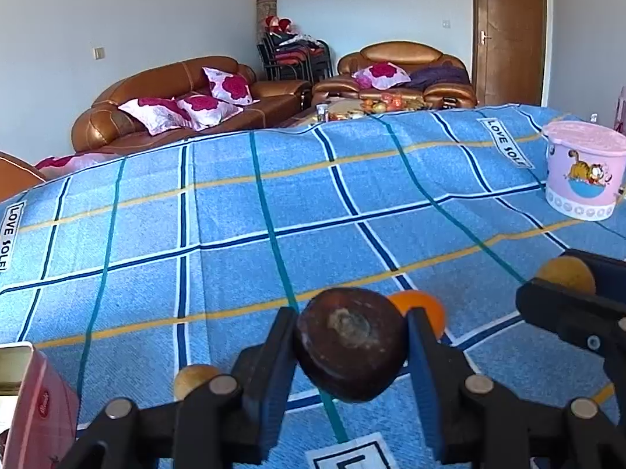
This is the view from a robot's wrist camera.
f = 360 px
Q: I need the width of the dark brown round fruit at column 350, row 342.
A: 0.035 metres
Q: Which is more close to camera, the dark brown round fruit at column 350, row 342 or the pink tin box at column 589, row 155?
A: the dark brown round fruit
